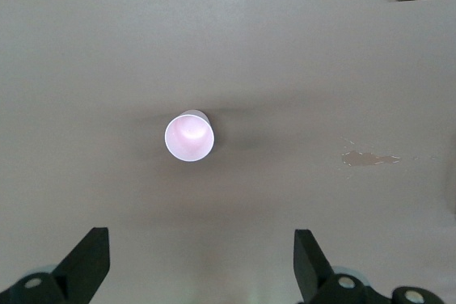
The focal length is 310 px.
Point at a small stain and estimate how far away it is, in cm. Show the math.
Location: (354, 158)
Edge pixels: (342, 158), (395, 156)
Apparent size = √((395 - 342)² + (158 - 156)²) = 53 px
True size ≈ 10.2 cm
Distance from the camera = focal length · true size / apparent size = 310 · 10.2 / 53 = 59.7 cm
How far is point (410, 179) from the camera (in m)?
0.602
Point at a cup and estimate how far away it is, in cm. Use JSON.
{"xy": [189, 133], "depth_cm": 56.1}
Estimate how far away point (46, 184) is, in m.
0.589
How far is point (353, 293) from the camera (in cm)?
9.9
